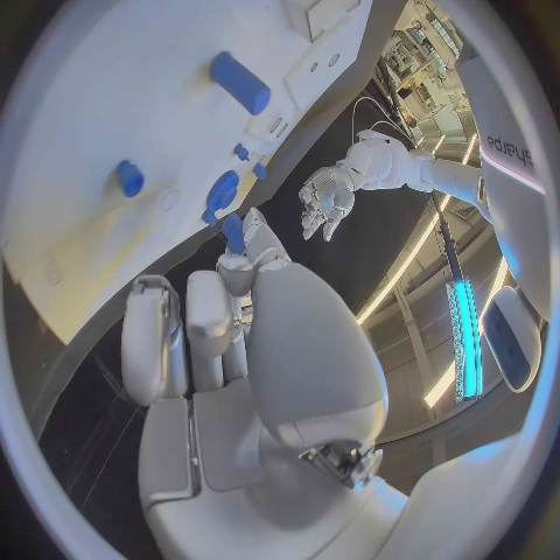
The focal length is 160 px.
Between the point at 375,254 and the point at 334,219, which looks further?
the point at 375,254

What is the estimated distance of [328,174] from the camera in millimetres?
275

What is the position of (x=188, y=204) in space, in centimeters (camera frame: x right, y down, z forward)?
(-10.6, -7.4, 17.0)

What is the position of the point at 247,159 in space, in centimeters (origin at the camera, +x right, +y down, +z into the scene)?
(-3.4, -12.4, 17.9)

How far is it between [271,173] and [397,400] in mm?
2980

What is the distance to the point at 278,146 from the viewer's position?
11.13 inches

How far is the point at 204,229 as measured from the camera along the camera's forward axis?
0.28m

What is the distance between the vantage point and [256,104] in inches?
2.42

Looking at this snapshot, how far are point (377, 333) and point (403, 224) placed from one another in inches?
85.29

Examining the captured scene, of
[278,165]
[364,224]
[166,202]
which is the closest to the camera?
[166,202]

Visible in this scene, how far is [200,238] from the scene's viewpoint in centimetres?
29.8

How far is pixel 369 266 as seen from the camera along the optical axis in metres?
1.22

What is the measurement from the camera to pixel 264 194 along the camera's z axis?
56.8cm

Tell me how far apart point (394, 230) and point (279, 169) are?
125.6 centimetres

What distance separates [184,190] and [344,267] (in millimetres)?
1278

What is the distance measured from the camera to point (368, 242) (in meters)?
1.17

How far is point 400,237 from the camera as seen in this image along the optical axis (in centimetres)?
115.2

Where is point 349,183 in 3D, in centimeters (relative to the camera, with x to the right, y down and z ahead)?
(15.2, -15.5, 27.5)

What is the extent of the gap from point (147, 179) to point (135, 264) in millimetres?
95

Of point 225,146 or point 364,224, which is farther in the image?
point 364,224

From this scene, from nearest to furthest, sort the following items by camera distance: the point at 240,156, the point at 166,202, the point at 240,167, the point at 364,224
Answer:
the point at 166,202 < the point at 240,156 < the point at 240,167 < the point at 364,224

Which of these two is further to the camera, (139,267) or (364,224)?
(364,224)

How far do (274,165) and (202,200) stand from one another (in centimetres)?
25.7
